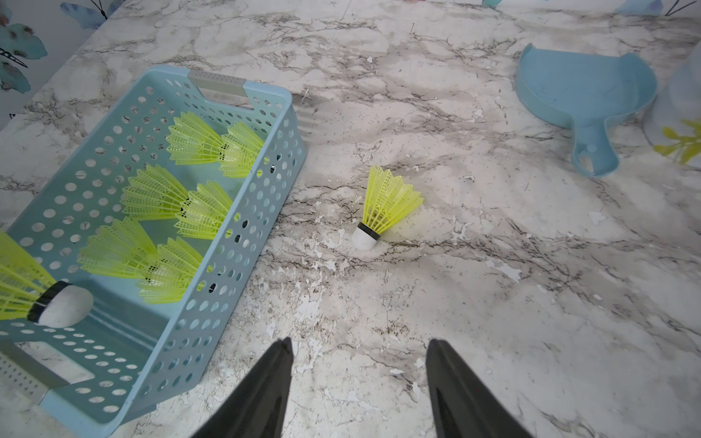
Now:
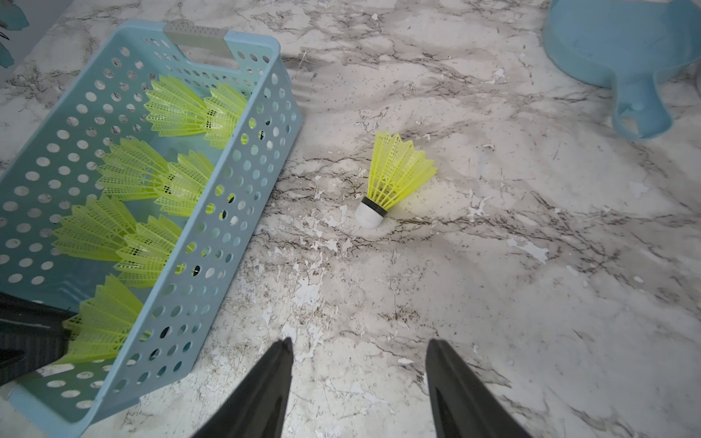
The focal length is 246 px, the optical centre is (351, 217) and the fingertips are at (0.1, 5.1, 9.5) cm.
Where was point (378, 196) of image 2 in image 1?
[373, 222]
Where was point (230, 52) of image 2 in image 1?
[247, 97]
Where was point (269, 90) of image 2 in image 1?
[282, 131]
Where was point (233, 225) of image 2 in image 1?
[245, 247]
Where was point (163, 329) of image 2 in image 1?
[181, 341]
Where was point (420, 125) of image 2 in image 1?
[410, 157]
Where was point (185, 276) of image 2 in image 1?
[204, 293]
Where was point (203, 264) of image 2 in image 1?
[218, 282]
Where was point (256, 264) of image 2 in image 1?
[261, 282]
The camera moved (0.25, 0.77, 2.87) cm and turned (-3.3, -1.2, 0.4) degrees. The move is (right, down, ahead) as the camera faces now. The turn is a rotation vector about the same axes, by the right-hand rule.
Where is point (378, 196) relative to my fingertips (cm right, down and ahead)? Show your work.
In image 1: (373, 222)
Lens distortion: small, but non-square pixels can throw off triangulation
Estimated depth ≈ 21.9 cm
Right of the camera ≈ 2.4 cm
Down from the camera ≈ -1.7 cm
Offset = (right, down, depth) - fingertips = (2.4, -1.7, 21.9) - (0.1, 5.1, 9.5) = (2.3, -6.8, 12.4) cm
Would the fingertips close on that exact spot? no
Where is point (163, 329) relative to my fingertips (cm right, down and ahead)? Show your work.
In image 1: (181, 341)
Lens distortion: small
With the camera's turn undone = (181, 341) rotated by (3.3, 1.2, -0.4) degrees = (194, 323)
Parallax in x = 194 - 163 = 31 px
Pixels from centre = 194 - 351 = -157 px
Depth = (focal length · move right - pixels from centre · move ahead) / parallax = (246 · 0.25 - (-157) · 2.87) / 31 = (61.5 - (-450.59)) / 31 = 512.09 / 31 = 16.5 cm
Right of the camera ≈ -12.7 cm
Down from the camera ≈ 7.1 cm
Offset = (right, down, depth) - fingertips = (-12.7, 7.1, 16.5) - (0.1, 5.1, 9.5) = (-12.8, 2.0, 7.0) cm
Would the fingertips close on that exact spot? no
